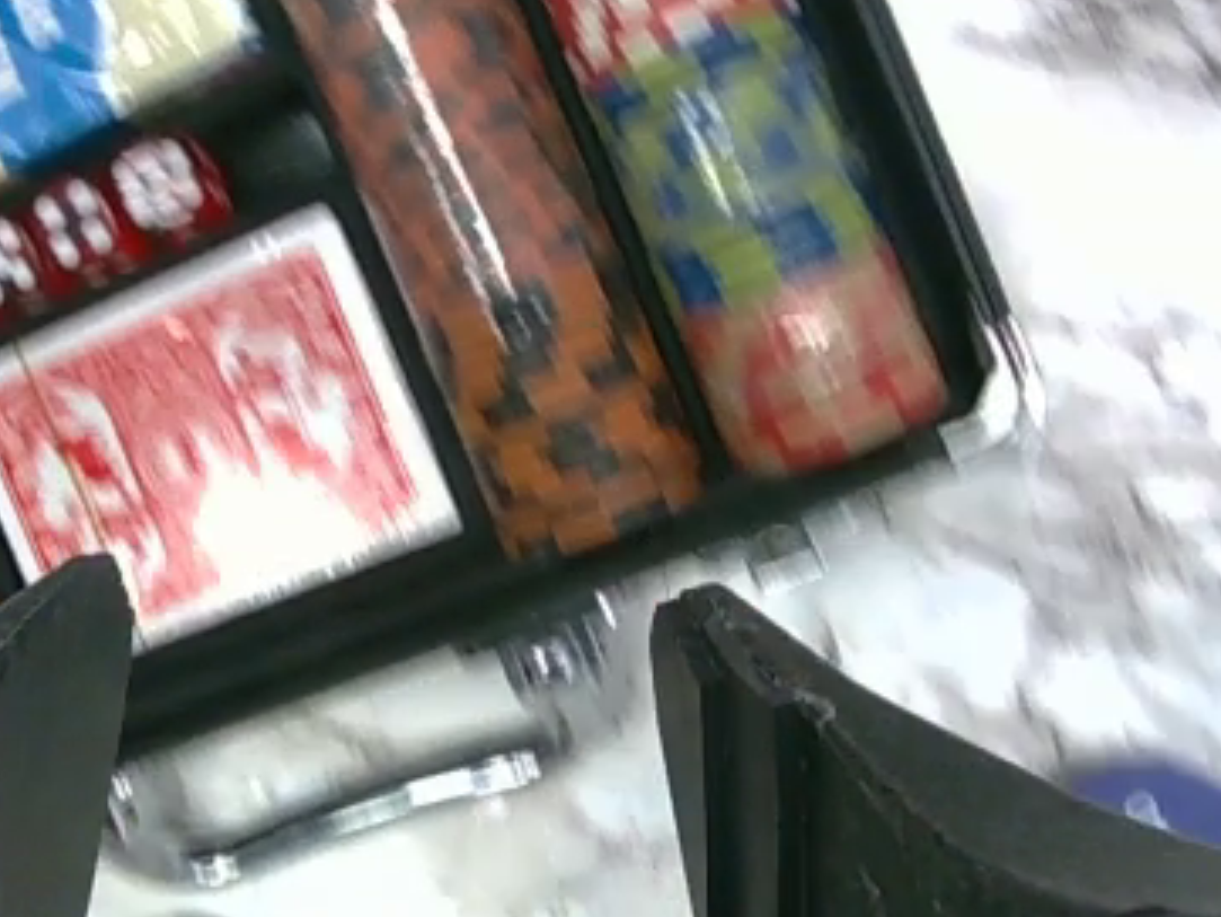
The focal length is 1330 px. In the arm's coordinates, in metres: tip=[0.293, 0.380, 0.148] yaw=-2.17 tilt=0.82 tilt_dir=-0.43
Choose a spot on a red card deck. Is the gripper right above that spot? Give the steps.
Red card deck: pixel (214, 428)
Spot straight below the gripper: (506, 525)
Offset right in the image ≈ -0.060 m
Offset up in the image ≈ 0.017 m
Image right, in the arm's axes = (cos(yaw), sin(yaw)) = (cos(-2.17), sin(-2.17)) = (-0.564, -0.826)
Image up, in the arm's axes = (-sin(yaw), cos(yaw)) = (0.826, -0.564)
Move = offset right × image right + offset up × image up = -0.060 × (-0.564, -0.826) + 0.017 × (0.826, -0.564) = (0.048, 0.040) m
Goal = tip + move = (0.293, 0.380) + (0.048, 0.040) = (0.341, 0.420) m
Distance to move = √(0.048² + 0.040²) = 0.062 m
Lined up (within 0.02 m)? 0.062 ≥ 0.02, so no
